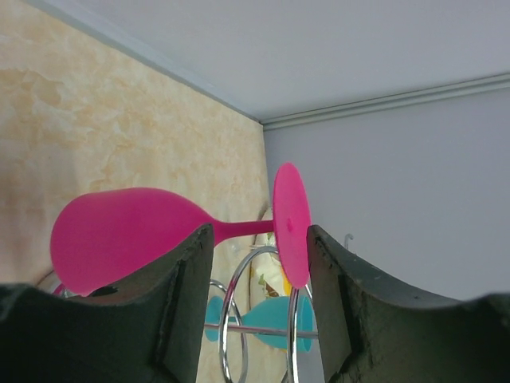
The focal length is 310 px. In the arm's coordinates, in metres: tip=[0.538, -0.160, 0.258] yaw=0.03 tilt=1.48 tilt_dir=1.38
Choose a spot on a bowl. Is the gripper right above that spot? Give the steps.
Bowl: pixel (119, 235)
Going straight down, the gripper lands at: (83, 257)
Offset right in the picture ≈ 0.003 m
Offset up in the picture ≈ 0.013 m
Picture right, in the arm's axes = (cos(yaw), sin(yaw)) = (cos(0.03), sin(0.03)) = (1.000, 0.030)
Picture up, in the arm's axes = (-sin(yaw), cos(yaw)) = (-0.030, 1.000)
Move = offset right × picture right + offset up × picture up = 0.003 × (1.000, 0.030) + 0.013 × (-0.030, 1.000) = (0.003, 0.013) m
Goal = tip + move = (0.538, -0.160) + (0.003, 0.013) = (0.541, -0.147) m
Distance to move = √(0.003² + 0.013²) = 0.013 m
Lined up (within 0.02 m)? 0.013 < 0.02, so yes
